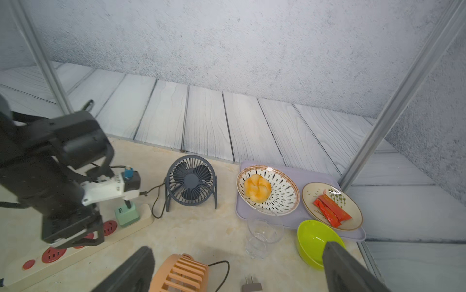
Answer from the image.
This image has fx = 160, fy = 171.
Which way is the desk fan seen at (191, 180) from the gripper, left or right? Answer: Left
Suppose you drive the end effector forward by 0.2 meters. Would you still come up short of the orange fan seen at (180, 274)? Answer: No
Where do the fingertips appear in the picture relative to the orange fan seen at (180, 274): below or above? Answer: Above
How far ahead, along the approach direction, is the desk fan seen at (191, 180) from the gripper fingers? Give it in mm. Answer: Approx. 292 millimeters
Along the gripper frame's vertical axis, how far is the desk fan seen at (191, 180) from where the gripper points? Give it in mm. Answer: 158 millimeters down
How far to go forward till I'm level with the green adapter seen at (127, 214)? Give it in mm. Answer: Approx. 205 millimeters
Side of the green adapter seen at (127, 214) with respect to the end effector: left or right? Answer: Left
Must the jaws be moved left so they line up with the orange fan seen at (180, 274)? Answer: Yes
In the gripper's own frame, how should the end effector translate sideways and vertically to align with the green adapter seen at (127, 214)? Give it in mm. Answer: 232 millimeters left, then 180 millimeters down
